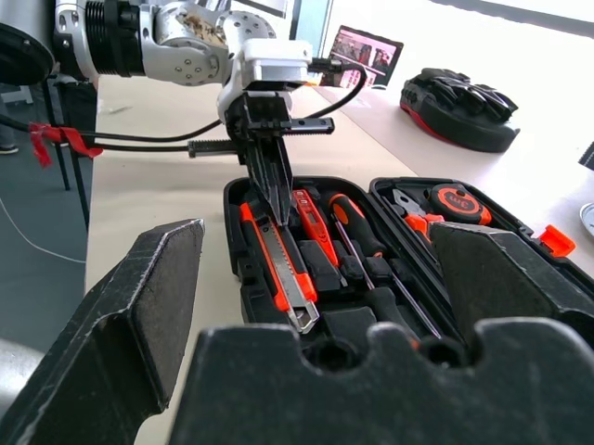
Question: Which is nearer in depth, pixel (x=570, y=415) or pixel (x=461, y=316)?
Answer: pixel (x=570, y=415)

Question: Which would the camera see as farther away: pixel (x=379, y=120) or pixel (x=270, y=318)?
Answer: pixel (x=379, y=120)

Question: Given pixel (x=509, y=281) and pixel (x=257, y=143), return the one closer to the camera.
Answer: pixel (x=509, y=281)

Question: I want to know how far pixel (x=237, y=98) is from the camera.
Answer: approximately 27.4 cm

